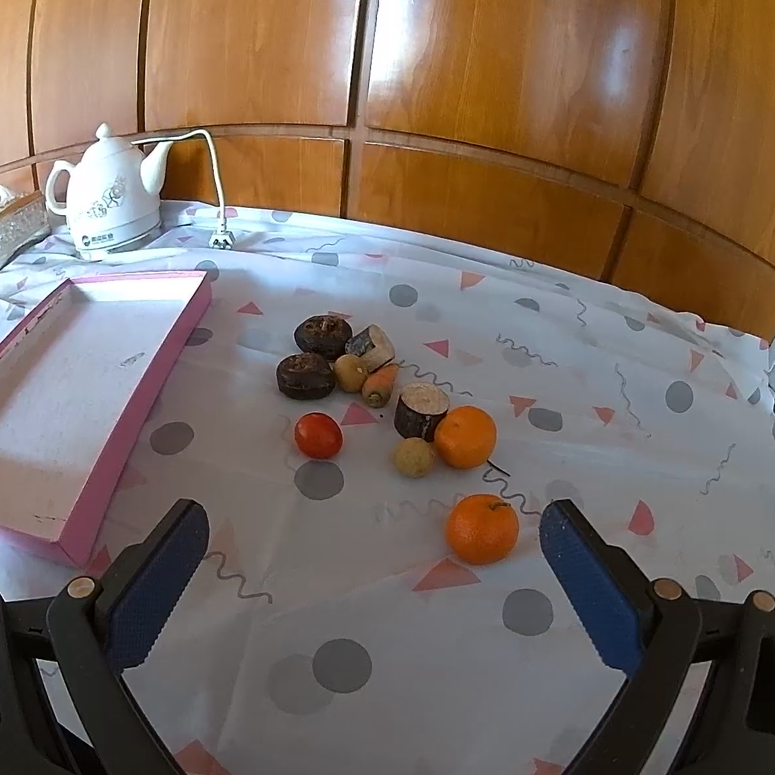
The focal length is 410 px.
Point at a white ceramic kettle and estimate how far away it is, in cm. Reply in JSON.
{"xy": [113, 187], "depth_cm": 43.3}
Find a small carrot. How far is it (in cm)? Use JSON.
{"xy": [376, 389], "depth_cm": 29.8}
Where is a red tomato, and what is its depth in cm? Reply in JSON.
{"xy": [318, 434], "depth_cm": 25.0}
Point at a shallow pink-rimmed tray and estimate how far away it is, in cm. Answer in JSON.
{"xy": [70, 357], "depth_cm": 29.5}
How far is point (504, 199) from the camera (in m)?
0.49
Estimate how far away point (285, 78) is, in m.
0.44
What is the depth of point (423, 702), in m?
0.14
